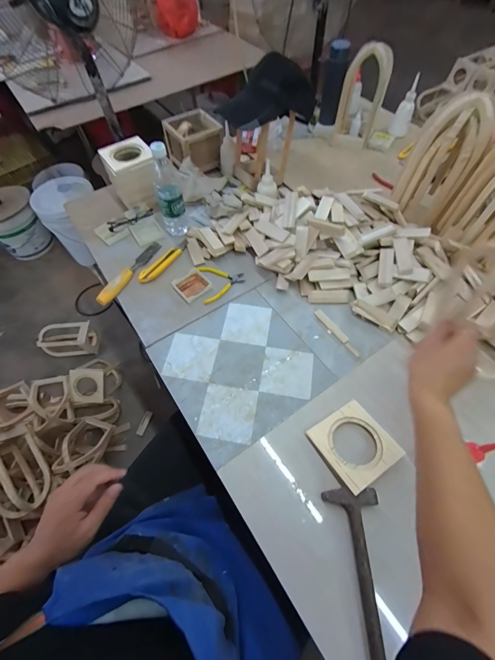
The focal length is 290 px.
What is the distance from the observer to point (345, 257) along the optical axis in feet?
2.37

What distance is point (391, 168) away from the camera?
1016 mm

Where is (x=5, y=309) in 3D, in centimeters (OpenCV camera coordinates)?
(-126.3, -10.9, 153.0)

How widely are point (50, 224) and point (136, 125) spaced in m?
0.65

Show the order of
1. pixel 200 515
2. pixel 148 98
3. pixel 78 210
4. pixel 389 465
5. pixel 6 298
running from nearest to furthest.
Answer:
1. pixel 389 465
2. pixel 200 515
3. pixel 78 210
4. pixel 148 98
5. pixel 6 298

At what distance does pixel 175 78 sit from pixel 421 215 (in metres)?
1.42

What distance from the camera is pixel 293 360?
2.080ft

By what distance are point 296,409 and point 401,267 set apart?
41.4 cm

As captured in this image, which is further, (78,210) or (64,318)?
(64,318)

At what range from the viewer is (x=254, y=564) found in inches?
22.14

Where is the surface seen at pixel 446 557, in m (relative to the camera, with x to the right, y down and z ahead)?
(0.205, 0.235, 0.301)

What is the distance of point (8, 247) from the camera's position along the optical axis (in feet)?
5.36

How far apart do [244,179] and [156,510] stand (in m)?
0.92

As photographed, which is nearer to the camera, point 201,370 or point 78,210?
point 201,370

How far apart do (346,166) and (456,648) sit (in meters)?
1.20

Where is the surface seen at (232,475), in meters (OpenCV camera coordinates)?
(-0.026, 0.258, 0.518)

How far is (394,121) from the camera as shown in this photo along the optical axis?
100.7cm

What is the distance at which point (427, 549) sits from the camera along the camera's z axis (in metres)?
0.32

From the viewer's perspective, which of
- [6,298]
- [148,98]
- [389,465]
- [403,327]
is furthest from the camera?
[6,298]

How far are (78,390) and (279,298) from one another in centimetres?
92.9

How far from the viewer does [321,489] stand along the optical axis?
0.50 meters

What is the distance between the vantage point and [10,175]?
5.669 feet

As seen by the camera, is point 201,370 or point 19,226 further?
point 19,226
